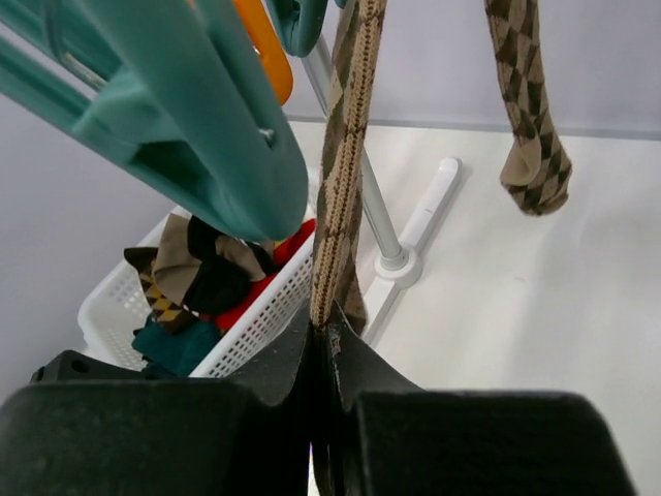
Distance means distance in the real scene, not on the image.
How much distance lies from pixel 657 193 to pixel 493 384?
0.30 metres

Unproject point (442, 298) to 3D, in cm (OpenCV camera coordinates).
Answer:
(13.3, 5.6, 48.2)

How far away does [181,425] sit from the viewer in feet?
0.10

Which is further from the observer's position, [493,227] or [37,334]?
[37,334]

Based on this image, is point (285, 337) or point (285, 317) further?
point (285, 317)

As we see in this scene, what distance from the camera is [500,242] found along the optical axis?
0.50m

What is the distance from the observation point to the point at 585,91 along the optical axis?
52.9 cm

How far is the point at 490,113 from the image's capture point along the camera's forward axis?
62.8cm

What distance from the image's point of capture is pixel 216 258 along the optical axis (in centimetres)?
54.1

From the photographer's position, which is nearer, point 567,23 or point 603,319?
point 603,319

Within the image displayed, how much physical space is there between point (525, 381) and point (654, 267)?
0.601 ft

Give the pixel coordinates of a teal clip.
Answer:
[186, 114]

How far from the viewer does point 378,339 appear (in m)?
0.48

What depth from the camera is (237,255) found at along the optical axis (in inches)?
21.59

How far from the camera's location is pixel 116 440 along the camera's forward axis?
0.03 m

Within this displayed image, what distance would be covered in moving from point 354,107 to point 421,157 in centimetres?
56.3

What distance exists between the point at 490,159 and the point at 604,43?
0.603 feet

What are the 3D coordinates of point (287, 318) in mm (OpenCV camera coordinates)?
(-58, 91, 546)
